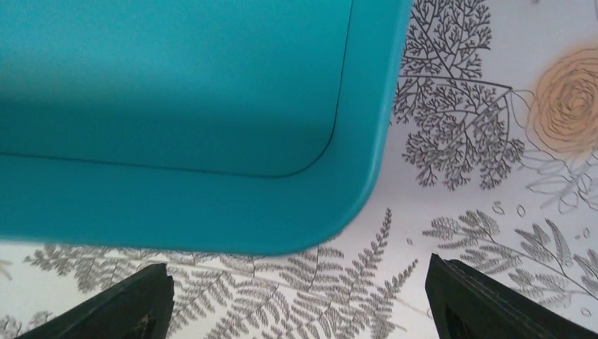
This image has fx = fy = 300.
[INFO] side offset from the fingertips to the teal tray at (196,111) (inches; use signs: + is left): 1.6
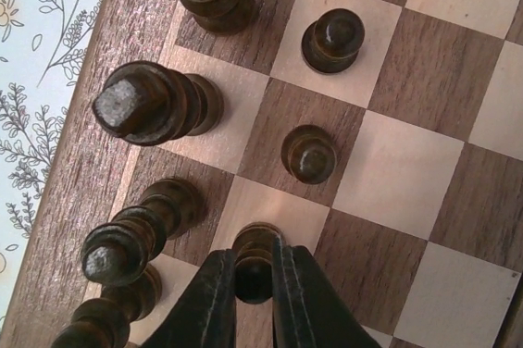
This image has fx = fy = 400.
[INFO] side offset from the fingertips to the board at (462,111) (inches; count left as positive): -2.3
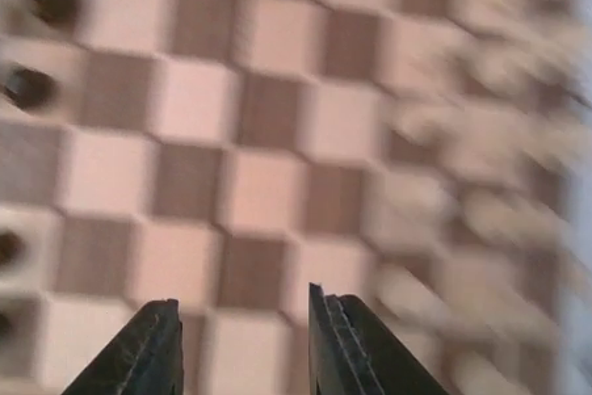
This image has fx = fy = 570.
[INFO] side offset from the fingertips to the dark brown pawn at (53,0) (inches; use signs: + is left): 2.8
